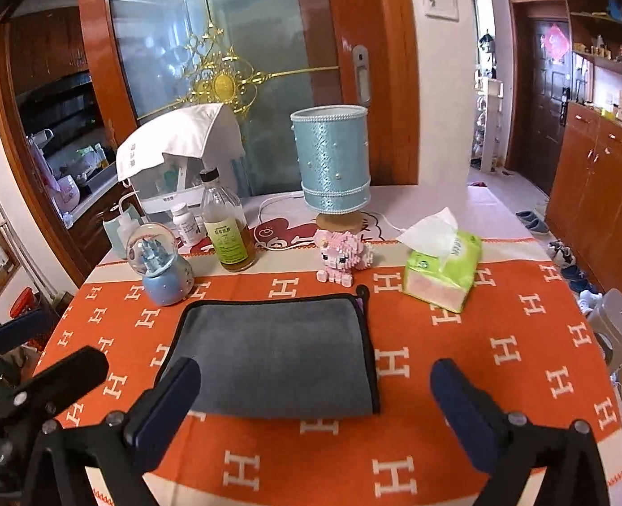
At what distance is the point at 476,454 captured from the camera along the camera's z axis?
6.0 centimetres

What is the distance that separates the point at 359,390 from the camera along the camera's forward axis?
0.28 meters

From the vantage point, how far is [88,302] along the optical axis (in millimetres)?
512

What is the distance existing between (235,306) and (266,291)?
0.06 meters

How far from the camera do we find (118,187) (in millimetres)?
1487

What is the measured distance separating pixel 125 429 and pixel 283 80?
0.74 meters

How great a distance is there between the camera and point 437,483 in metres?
0.19

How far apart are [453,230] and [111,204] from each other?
185.1 centimetres

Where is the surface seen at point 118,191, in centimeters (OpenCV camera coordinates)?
(-128.7, -44.5, 148.7)

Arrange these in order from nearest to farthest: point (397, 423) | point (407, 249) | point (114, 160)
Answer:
point (397, 423), point (407, 249), point (114, 160)

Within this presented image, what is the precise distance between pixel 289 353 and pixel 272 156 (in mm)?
578

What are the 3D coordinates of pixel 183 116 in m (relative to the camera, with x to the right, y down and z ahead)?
(-0.288, -0.317, 0.523)

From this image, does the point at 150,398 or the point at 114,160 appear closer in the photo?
the point at 150,398

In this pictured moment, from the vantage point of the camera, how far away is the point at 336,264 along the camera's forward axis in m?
0.43

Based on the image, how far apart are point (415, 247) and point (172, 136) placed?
1.771 feet

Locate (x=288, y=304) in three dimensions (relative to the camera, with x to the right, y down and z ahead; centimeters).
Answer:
(-3.4, 8.0, 41.7)

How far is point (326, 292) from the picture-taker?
17.34 inches

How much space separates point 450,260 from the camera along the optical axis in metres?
0.36

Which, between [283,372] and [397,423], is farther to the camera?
[283,372]

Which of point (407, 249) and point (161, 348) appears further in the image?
point (407, 249)

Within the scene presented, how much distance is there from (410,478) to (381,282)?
302mm

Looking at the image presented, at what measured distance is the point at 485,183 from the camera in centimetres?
223.8

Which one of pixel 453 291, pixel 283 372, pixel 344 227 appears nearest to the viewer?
pixel 283 372
